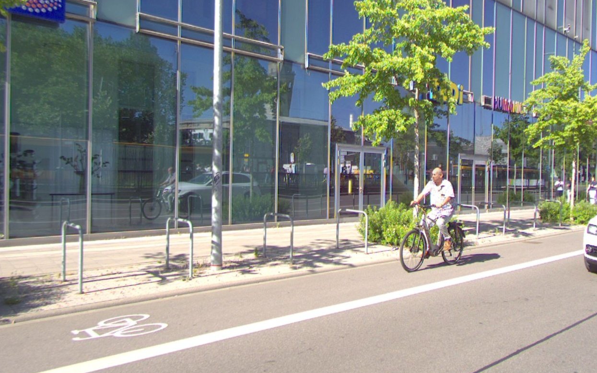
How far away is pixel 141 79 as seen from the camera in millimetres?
10779

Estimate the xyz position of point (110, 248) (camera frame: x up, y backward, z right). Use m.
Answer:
(-1.16, -9.32, -3.66)

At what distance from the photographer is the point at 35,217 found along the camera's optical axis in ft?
31.1

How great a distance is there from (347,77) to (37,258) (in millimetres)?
7754

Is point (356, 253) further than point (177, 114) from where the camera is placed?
No

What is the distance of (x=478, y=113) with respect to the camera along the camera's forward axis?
787 inches

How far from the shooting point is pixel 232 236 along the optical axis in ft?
36.9

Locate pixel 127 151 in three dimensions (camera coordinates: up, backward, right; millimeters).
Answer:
(2287, -32134, -11500)

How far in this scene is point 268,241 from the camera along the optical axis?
10.8m

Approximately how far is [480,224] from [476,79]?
25.8 ft

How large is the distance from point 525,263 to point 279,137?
7.05m

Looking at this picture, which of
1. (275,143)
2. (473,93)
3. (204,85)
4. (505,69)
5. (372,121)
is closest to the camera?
(372,121)

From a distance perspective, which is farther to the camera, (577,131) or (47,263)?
(577,131)

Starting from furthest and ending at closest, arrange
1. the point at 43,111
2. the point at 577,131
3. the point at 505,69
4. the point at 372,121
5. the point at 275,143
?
the point at 505,69
the point at 577,131
the point at 275,143
the point at 372,121
the point at 43,111

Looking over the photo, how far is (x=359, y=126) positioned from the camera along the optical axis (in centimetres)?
1132

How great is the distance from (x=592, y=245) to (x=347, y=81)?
6.40m

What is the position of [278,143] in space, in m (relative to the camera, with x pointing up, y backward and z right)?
(1.17, -13.31, -0.54)

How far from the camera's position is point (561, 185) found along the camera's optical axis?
1119 inches

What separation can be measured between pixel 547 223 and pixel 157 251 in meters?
13.3

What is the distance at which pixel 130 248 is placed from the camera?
368 inches

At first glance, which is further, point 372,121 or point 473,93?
point 473,93

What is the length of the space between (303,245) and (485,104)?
13416 millimetres

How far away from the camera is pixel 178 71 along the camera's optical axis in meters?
11.2
